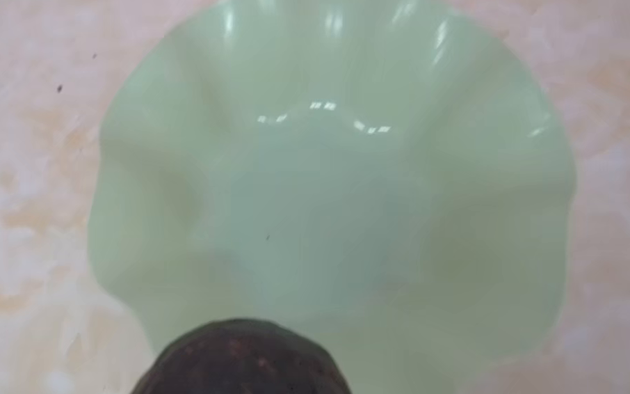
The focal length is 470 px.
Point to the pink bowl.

I can't tell, because I don't see any pink bowl.

